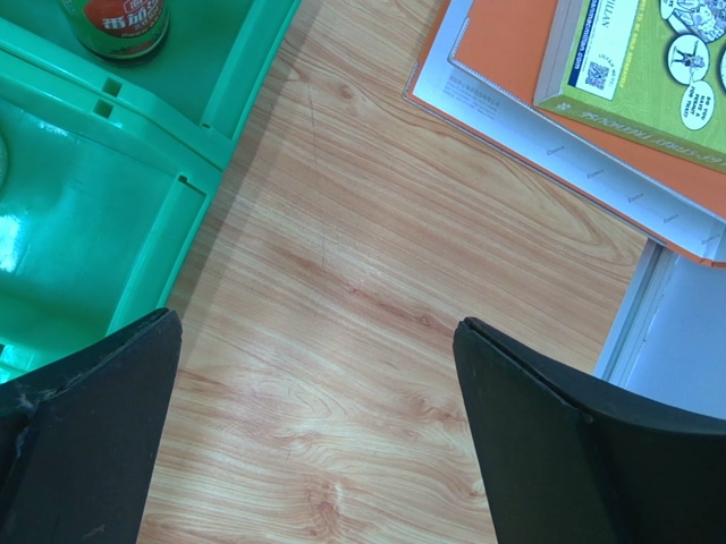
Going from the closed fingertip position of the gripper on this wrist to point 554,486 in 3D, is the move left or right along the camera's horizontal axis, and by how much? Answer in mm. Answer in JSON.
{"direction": "right", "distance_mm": 48}

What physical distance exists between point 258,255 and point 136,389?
0.195m

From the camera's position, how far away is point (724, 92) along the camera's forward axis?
291mm

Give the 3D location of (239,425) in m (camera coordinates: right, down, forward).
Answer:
(-0.078, 0.097, 0.304)

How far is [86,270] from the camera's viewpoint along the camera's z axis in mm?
268

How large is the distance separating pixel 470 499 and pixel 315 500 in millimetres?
115

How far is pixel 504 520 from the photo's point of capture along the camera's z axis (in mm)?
114

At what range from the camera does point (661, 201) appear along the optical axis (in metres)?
0.393

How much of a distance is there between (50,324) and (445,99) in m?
0.275

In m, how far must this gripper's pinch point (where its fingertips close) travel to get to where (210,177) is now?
0.142

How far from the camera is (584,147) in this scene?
368 mm

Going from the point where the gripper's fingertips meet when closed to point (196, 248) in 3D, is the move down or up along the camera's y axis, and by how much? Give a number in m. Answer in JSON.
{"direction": "up", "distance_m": 0.031}

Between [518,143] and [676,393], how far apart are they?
24.1 cm

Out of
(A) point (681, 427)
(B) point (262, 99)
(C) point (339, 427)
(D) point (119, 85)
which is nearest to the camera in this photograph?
(A) point (681, 427)

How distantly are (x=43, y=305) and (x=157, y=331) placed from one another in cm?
18.4

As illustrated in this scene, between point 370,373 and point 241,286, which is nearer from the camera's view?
point 241,286

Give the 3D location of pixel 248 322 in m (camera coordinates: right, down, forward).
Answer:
(-0.072, 0.032, 0.302)

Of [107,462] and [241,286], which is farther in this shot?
[241,286]

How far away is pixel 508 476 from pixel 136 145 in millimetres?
204

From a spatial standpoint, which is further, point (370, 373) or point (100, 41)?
point (370, 373)

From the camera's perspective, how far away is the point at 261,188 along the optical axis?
300 mm

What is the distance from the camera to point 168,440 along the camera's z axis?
11.45 inches

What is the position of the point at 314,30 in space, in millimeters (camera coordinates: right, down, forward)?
(-31, -153, 304)

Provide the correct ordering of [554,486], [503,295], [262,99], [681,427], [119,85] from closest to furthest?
[681,427], [554,486], [119,85], [262,99], [503,295]

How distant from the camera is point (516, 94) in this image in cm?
28.3

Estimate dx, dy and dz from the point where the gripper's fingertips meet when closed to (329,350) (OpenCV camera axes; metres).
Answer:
(-0.008, 0.035, 0.171)

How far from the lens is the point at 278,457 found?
1.029ft
